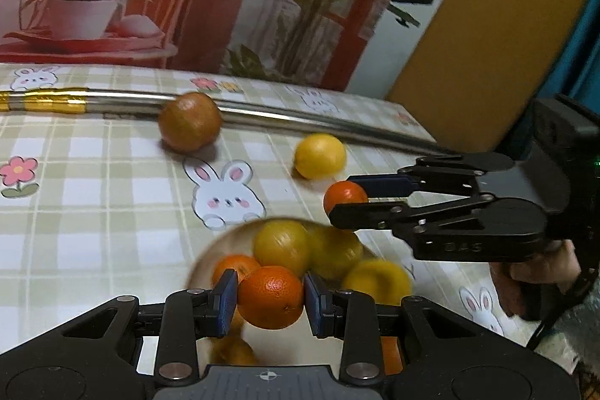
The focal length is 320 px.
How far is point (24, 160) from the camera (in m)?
0.239
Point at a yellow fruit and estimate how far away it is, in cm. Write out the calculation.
Location: (320, 155)
Edges: (320, 134), (320, 178)
Apparent size = 178 - 134 = 44 px
Physical size ≈ 5.0 cm
Distance from the camera = focal length × physical size / apparent size = 320 × 5.0 / 44 = 36.4 cm
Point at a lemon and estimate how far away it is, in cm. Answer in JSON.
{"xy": [337, 249], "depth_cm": 24.7}
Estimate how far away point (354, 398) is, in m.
0.051
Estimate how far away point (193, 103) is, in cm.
29.4
